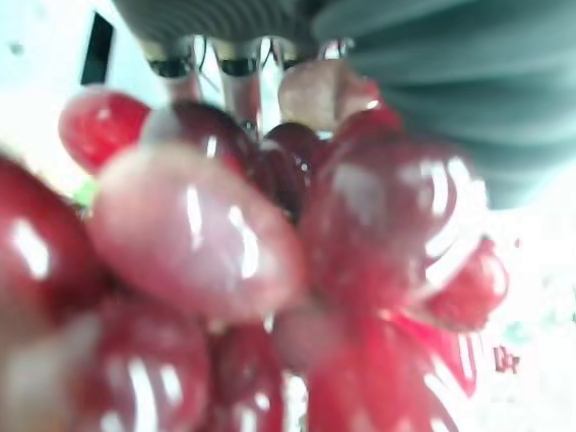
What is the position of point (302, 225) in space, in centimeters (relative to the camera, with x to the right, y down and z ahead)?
(0.3, 0.2, 6.6)

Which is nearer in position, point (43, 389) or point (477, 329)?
point (43, 389)

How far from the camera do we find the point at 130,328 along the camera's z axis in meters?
0.051

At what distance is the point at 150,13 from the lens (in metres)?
0.082

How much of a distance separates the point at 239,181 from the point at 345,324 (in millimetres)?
35

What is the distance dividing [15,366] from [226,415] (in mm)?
35

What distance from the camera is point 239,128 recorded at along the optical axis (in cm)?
8.2

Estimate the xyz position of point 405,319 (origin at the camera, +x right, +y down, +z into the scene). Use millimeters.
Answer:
(29, 26, 78)

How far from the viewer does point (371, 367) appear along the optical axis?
5.8 cm

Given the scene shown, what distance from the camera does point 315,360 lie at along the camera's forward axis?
0.061 m

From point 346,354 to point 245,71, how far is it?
105mm

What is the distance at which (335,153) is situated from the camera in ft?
0.214

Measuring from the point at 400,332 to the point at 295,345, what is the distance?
0.87 inches

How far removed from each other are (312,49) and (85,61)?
0.371 m

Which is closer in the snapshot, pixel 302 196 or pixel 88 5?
pixel 302 196

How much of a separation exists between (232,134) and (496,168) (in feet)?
0.184

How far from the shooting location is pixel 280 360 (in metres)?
0.064

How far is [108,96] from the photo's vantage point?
116 mm

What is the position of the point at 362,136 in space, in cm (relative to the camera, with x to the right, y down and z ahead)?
(1.4, -1.5, 6.3)

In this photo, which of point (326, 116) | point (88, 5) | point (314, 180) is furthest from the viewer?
point (88, 5)

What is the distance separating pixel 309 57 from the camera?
112 mm

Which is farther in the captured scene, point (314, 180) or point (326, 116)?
point (326, 116)

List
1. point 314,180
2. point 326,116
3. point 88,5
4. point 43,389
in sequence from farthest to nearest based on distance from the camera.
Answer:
point 88,5 > point 326,116 > point 314,180 > point 43,389
